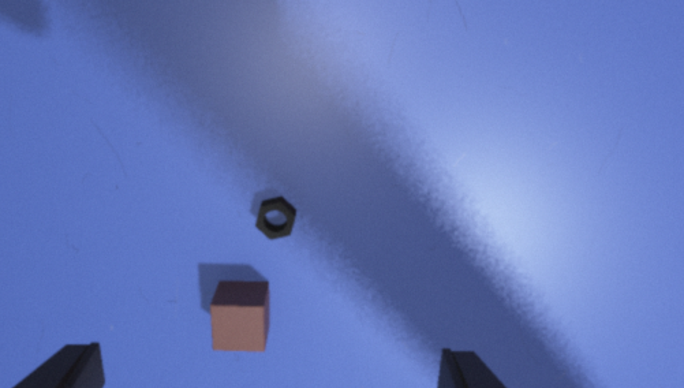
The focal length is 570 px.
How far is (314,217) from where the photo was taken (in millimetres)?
308

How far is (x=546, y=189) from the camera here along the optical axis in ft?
1.001

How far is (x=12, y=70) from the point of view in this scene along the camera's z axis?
279 mm

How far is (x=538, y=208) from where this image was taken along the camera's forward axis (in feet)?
1.012

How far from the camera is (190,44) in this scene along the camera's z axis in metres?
0.277

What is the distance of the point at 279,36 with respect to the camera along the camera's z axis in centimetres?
27.7

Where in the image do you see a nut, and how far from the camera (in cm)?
(273, 228), 30.3 cm

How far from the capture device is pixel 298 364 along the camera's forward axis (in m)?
0.339

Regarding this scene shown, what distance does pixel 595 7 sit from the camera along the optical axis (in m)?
0.276

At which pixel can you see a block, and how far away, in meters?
(240, 316), 0.295 meters
